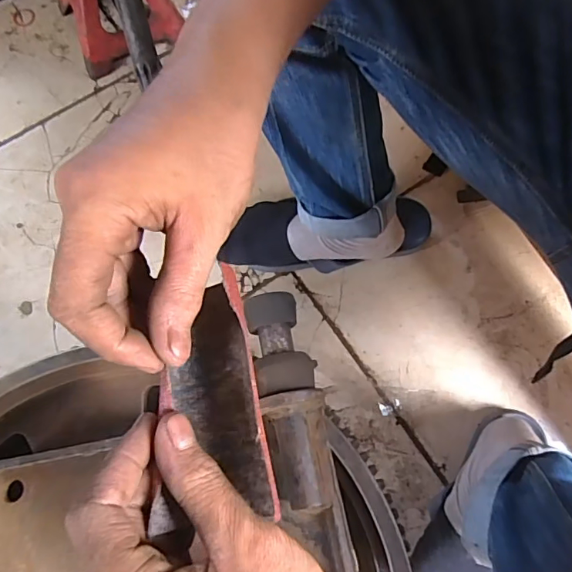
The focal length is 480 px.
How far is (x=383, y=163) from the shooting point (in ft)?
1.652

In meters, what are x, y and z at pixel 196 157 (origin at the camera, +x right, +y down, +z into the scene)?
(-0.033, -0.048, 0.182)

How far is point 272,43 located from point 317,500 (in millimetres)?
212

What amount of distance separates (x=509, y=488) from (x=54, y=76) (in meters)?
0.801

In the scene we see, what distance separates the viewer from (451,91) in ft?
1.110

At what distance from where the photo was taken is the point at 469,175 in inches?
16.27

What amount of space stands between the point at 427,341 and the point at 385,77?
1.234 ft

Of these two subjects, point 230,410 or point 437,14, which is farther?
point 437,14

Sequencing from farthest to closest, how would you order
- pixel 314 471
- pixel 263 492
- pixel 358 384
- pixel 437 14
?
pixel 358 384 > pixel 437 14 > pixel 314 471 > pixel 263 492

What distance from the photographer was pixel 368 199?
0.507 metres

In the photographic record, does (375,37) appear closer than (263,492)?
No

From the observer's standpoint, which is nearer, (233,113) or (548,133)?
(233,113)

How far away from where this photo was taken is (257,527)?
170 mm

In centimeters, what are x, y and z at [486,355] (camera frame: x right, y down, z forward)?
(26.0, 9.0, 62.6)

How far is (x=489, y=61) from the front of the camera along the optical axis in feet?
1.079

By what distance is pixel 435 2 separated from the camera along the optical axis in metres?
0.302

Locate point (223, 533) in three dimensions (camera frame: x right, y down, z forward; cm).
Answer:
(-2.1, 8.5, 16.7)

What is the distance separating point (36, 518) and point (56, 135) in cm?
61.0

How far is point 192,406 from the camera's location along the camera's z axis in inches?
8.16

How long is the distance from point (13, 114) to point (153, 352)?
27.45 inches

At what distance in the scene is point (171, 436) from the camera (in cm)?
18.4

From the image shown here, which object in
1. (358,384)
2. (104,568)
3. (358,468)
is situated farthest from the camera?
(358,384)

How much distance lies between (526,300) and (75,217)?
62.3 cm
